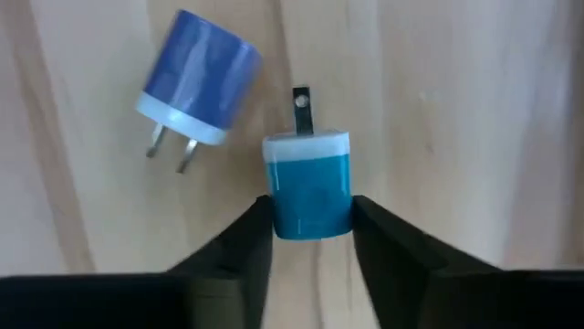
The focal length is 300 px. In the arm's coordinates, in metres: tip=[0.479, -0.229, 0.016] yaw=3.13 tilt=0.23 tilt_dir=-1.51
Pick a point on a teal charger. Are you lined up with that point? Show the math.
Teal charger: at (307, 159)
Where the gripper would land: (319, 212)
Gap right in the image ~ -0.005 m
Gap up in the image ~ 0.021 m
Image right, in the arm's axes = (cos(yaw), sin(yaw)) = (cos(3.13), sin(3.13)) = (-1.000, 0.012)
Image up, in the arm's axes = (-sin(yaw), cos(yaw)) = (-0.012, -1.000)
Move = gap right * image right + gap up * image up = -0.005 * (-1.000, 0.012) + 0.021 * (-0.012, -1.000) = (0.005, -0.021) m
New position = tip + move = (0.479, -0.229) + (0.005, -0.021) = (0.484, -0.250) m
Length of the move = sqrt(0.005**2 + (-0.021)**2) = 0.022 m
Lined up (within 0.02 m)? 0.022 >= 0.02, so no
